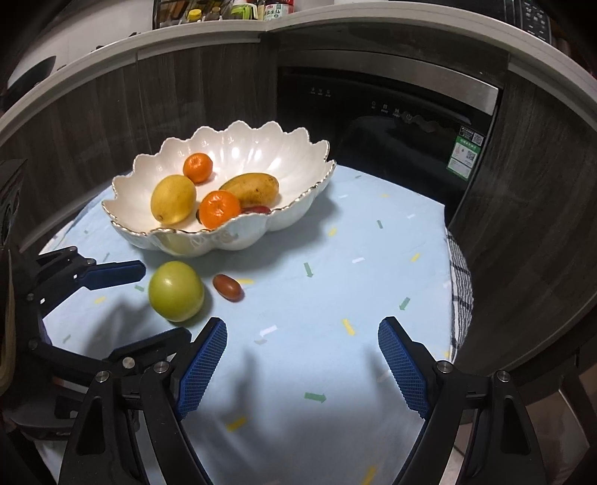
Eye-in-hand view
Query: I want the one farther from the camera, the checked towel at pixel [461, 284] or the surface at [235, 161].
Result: surface at [235, 161]
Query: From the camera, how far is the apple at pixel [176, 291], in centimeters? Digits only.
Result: 14.7
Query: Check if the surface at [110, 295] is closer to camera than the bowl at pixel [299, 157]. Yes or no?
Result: Yes.
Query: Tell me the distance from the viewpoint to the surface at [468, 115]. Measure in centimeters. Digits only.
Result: 23.6
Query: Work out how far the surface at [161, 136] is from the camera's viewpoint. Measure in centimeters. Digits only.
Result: 49.0
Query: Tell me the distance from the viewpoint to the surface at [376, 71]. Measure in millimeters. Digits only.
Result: 315
